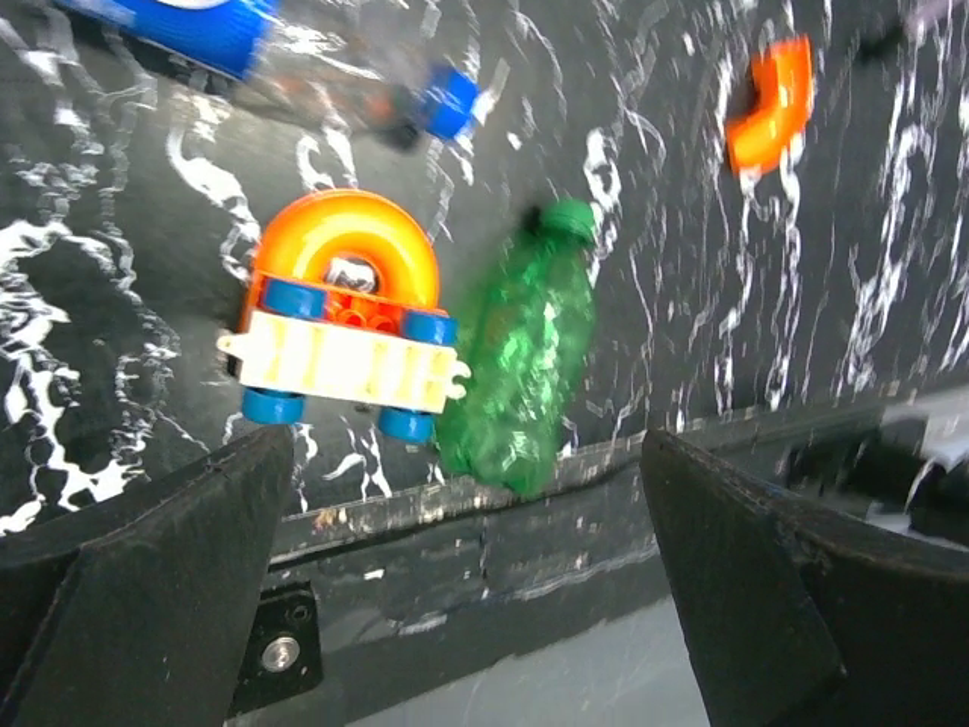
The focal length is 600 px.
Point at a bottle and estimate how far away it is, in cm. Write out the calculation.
Pixel: (526, 324)
Opposite edges: (482, 481), (555, 203)
Size in the image = √((555 − 482)² + (481 − 203)²) = 287 px
Physical size ≈ 15.5 cm
Depth = focal length × physical size ÷ size in the image = 600 × 15.5 ÷ 287 = 32.4 cm
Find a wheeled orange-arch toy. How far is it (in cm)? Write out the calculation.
Pixel: (311, 340)
Opposite edges: (247, 298), (455, 325)
Size in the image = √((455 − 247)² + (325 − 298)²) = 210 px
Physical size ≈ 9.6 cm
Depth = focal length × physical size ÷ size in the image = 600 × 9.6 ÷ 210 = 27.4 cm
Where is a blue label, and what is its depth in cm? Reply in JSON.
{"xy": [217, 34], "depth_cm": 20.9}
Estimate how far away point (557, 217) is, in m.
0.320
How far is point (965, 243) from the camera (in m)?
0.552
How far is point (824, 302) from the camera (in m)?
0.479
